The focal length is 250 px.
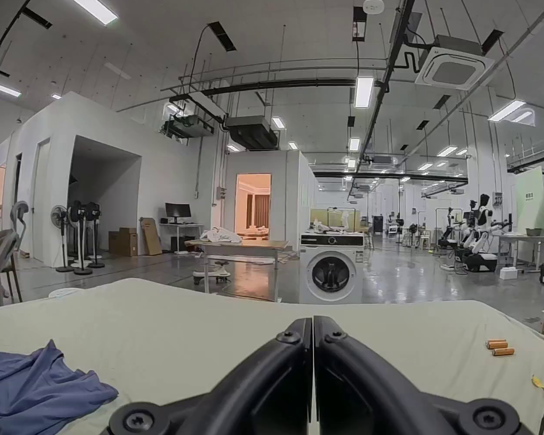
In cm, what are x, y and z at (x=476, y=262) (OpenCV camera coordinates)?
(382.1, 90.5, 352.9)

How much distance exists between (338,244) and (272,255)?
653 mm

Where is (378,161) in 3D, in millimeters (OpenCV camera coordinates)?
(3782, -2029, 8108)

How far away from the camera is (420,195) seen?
773.3 cm

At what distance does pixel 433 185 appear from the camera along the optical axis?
24.894ft

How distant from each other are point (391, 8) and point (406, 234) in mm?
6986

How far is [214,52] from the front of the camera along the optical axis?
18.778 feet

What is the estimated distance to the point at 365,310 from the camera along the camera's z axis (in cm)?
100.3

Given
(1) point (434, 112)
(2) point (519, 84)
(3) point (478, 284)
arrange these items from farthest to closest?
(1) point (434, 112) > (2) point (519, 84) > (3) point (478, 284)

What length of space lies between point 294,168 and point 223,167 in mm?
2247

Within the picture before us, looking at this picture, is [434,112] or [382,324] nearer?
[382,324]

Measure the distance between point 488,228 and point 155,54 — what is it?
9248 mm

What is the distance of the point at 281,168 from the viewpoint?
747.8 centimetres

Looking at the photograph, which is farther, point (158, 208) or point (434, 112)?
point (434, 112)

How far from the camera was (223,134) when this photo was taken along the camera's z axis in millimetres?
7435

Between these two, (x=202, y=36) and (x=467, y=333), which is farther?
(x=202, y=36)

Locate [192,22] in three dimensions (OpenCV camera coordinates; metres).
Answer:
(-2.102, -4.491, 4.506)

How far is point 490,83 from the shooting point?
477.1 centimetres

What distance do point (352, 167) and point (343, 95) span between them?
259.2 cm

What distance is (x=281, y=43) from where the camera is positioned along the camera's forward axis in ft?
17.295

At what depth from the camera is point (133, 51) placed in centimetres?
532.5

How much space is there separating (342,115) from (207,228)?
20.882ft

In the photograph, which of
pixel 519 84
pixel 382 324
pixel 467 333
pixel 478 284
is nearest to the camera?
pixel 467 333
